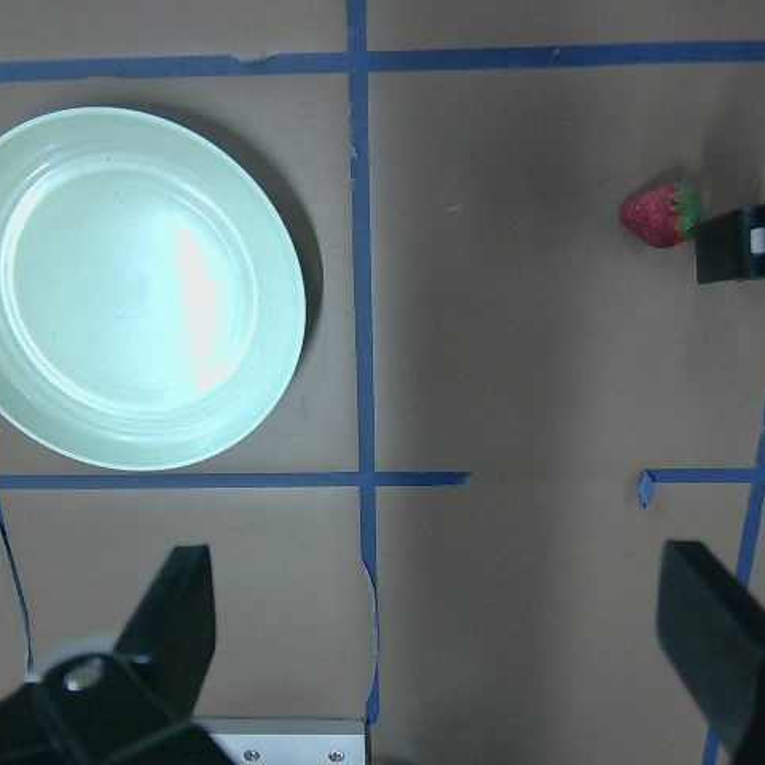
- How far to the side of the end effector does the plate at x=121, y=287 lie?
a. 16.2 cm left
b. 16.2 cm right
- a.
